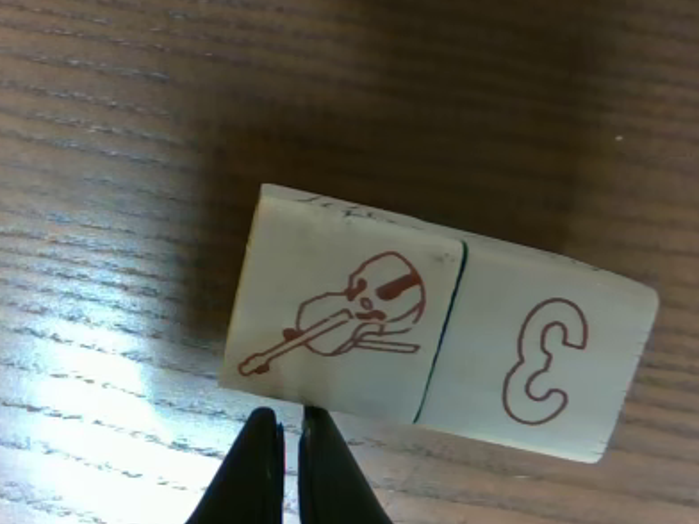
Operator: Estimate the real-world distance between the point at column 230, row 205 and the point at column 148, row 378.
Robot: roughly 1.5 inches
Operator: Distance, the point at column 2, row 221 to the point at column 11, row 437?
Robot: roughly 1.8 inches
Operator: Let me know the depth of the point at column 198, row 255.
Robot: roughly 4.3 inches
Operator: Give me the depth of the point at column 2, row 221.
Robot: roughly 4.1 inches
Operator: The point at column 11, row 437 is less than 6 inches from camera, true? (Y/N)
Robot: Y
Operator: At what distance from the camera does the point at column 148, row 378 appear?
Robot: roughly 4.5 inches
